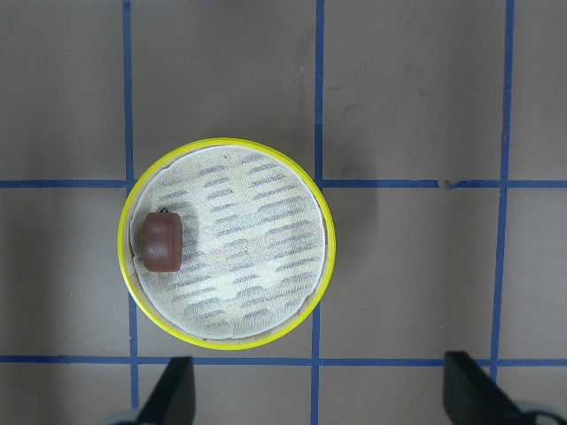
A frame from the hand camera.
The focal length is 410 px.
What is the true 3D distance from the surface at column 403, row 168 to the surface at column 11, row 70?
~20.4 inches.

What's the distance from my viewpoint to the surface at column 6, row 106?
~20.7 inches.

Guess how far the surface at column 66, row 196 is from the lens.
~21.1 inches.

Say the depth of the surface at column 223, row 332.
~18.0 inches.

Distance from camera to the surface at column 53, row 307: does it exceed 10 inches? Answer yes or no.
Yes.

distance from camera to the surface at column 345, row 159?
~20.8 inches.

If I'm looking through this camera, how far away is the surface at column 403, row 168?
~20.8 inches.

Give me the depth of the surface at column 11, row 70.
~20.5 inches.

